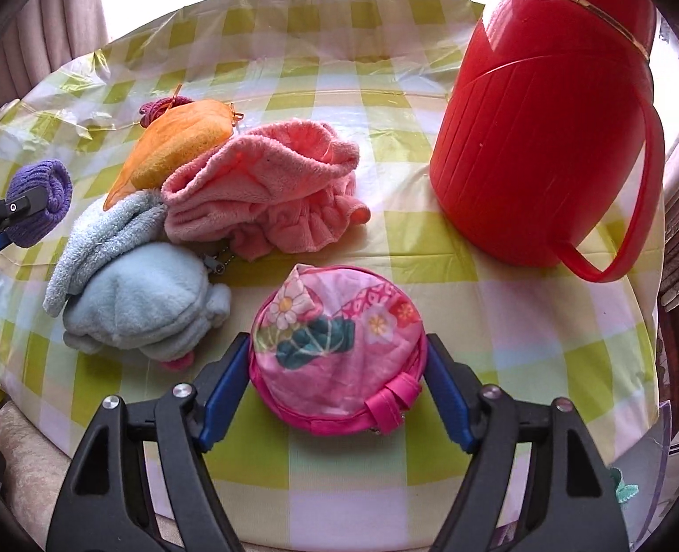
Operator: Say the depth of the red plastic jug at (551, 136). Give it in mm. Answer in JSON.
Robot: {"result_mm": 83}
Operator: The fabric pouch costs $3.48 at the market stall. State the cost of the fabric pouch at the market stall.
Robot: The fabric pouch costs $3.48.
Operator: The round pink floral fabric pouch at (338, 344) vs the point at (178, 144): is the first one farther from the camera? Answer in JSON.
Robot: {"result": false}
Operator: What's the distance from my viewpoint to pixel (529, 455) (mm)? Answer in JSON.
Robot: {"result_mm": 100}
Operator: Give me the depth of the pink ruffled towel at (272, 193). Give it in mm. Answer in JSON.
Robot: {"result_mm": 125}
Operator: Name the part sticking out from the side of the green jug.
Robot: A handle, but the jug is red.
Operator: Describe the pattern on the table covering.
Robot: It has a checked pattern of yellow-green and pale squares.
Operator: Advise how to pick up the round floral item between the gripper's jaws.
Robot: Squeeze it gently from both sides, since it looks soft and could deform.
